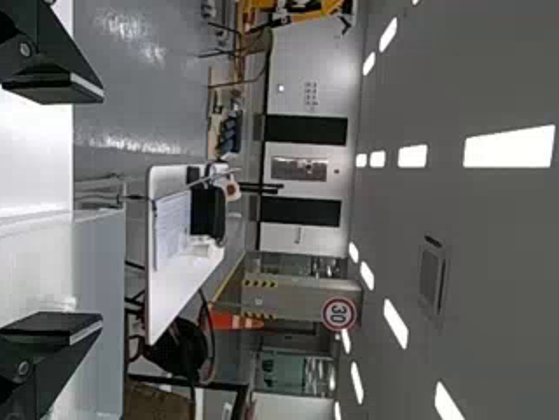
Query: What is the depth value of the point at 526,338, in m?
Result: 2.52 meters
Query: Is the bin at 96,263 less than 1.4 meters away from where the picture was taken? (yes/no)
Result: yes
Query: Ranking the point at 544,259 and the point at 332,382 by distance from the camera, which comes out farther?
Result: the point at 332,382
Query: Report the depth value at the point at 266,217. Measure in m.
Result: 9.12 meters
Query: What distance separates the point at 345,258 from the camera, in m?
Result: 9.56 meters
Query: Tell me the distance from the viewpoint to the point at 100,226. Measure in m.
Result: 0.61 meters
